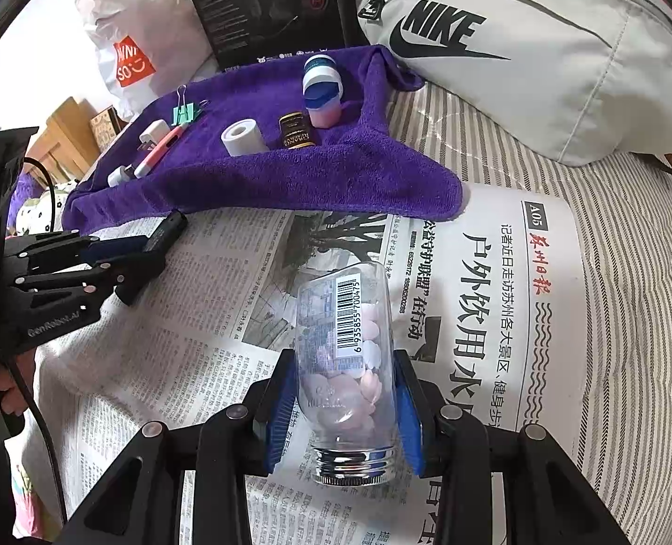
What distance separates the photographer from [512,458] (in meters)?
0.056

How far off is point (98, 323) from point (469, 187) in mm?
280

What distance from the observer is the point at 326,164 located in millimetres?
149

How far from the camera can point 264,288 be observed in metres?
0.153

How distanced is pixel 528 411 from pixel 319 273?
0.407 ft

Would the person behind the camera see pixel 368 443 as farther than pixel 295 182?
No

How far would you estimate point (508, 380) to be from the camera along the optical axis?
0.104m

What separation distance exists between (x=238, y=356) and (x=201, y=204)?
11.7cm

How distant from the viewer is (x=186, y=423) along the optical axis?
117mm

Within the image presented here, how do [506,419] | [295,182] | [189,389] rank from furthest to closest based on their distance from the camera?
[295,182], [189,389], [506,419]

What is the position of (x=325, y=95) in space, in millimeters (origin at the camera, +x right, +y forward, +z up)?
(-9, 187, 133)

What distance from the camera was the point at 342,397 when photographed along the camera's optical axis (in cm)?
9.1

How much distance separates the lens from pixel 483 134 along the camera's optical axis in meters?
0.191

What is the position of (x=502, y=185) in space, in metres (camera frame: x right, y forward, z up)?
(0.110, 0.162, 0.059)

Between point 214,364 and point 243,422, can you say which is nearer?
point 243,422

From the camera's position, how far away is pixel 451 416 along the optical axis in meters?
0.071

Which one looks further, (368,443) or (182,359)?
(182,359)

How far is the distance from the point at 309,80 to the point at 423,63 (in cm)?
11.1

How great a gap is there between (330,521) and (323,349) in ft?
0.226

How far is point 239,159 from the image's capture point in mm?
157

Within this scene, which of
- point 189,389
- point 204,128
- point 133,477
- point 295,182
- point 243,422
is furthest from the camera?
point 204,128

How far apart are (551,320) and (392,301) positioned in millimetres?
81

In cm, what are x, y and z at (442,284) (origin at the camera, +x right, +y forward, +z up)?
(5.1, 13.3, -0.6)
